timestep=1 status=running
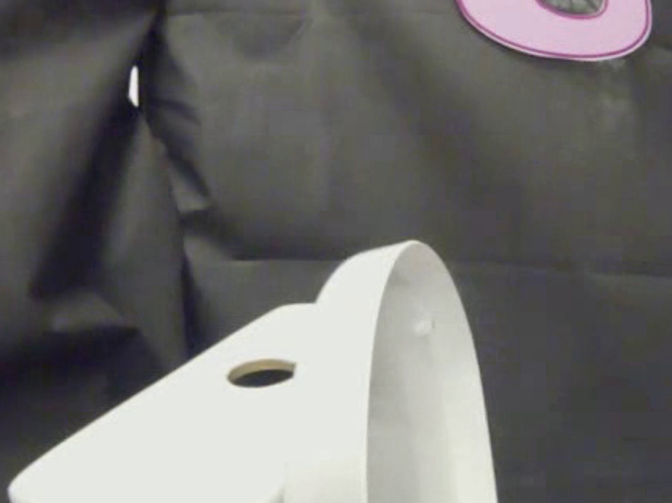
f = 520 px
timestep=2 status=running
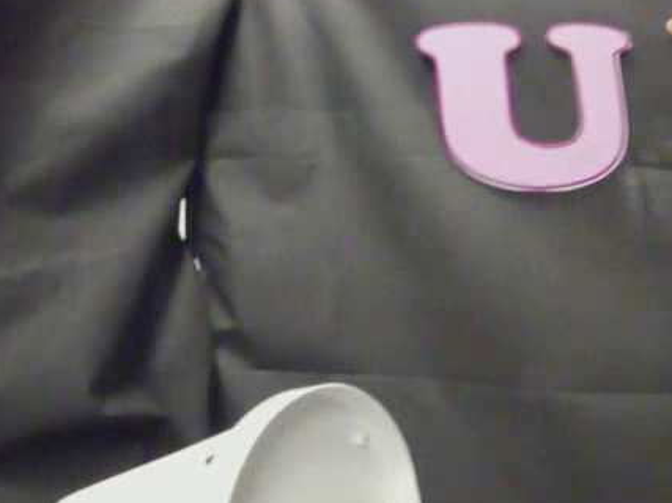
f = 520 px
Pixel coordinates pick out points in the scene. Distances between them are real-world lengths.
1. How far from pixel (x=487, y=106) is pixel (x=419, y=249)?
0.266 metres
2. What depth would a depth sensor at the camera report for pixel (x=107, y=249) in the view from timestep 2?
0.568 metres
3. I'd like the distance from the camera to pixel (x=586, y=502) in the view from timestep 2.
0.623 metres
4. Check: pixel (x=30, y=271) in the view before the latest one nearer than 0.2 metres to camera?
no
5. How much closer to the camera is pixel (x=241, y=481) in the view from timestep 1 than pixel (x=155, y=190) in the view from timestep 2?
0.467 metres
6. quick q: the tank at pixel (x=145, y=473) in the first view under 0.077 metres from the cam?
no
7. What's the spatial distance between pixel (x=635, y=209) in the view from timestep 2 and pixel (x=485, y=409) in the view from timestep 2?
0.398 metres
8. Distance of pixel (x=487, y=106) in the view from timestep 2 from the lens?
0.710 metres
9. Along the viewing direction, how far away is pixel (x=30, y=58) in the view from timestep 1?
0.353 metres
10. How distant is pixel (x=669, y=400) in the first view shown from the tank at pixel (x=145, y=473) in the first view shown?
0.737 metres
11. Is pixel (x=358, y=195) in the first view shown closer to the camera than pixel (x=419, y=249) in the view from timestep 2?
yes
